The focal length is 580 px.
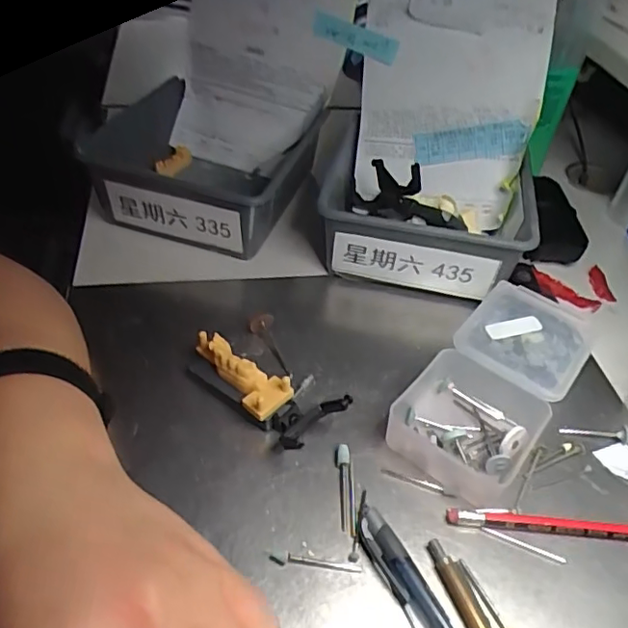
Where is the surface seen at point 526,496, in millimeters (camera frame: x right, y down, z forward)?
(118, 102, 323)

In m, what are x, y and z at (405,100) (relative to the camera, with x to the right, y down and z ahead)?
(0.078, -0.182, 0.494)

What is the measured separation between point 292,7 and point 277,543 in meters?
0.390

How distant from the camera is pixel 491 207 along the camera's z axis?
0.491m

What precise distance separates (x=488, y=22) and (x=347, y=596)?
1.402 feet

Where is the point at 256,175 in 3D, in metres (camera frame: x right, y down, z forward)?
(-0.052, -0.125, 0.522)

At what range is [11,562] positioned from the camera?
0.183 metres

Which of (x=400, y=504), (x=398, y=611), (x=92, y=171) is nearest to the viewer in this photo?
(x=398, y=611)

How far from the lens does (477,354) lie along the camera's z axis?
36.5 centimetres

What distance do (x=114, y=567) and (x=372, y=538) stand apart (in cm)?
14.8

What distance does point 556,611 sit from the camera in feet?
0.924

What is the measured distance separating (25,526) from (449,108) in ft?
1.470

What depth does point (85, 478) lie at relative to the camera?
0.713ft

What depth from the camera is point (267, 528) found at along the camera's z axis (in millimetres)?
301

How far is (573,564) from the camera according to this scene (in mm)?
299

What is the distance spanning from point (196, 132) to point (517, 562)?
431 millimetres

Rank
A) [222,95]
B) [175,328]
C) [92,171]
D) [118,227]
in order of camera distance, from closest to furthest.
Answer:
1. [175,328]
2. [92,171]
3. [118,227]
4. [222,95]

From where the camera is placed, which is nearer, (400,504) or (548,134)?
(400,504)

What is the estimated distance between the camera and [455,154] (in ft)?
1.614

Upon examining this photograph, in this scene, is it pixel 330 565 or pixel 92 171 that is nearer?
pixel 330 565

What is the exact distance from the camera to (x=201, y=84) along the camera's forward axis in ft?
1.684

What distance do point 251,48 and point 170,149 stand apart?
0.114m

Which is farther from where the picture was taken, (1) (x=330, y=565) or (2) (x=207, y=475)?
(2) (x=207, y=475)
